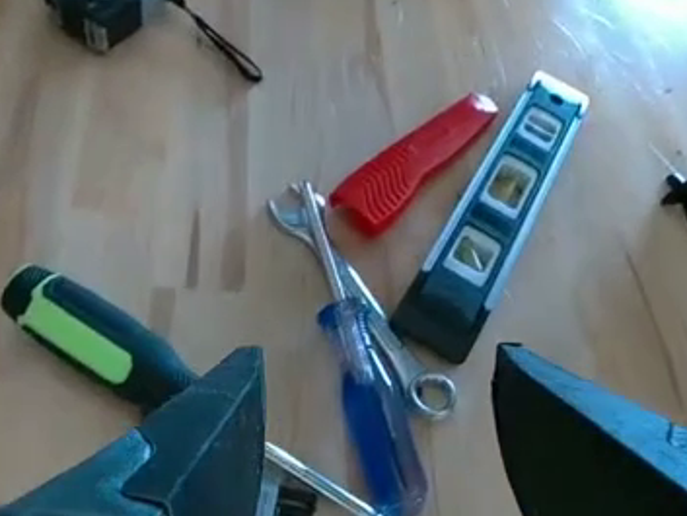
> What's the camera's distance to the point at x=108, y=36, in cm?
35.3 cm from the camera.
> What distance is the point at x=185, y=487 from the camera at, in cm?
The depth is 6.3 cm.
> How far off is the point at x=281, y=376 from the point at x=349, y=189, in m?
Roughly 0.104 m.
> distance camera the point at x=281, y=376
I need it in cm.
Maybe 28.1 cm.
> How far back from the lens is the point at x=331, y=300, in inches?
12.1 in or so.
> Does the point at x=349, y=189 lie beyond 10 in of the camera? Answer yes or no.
yes
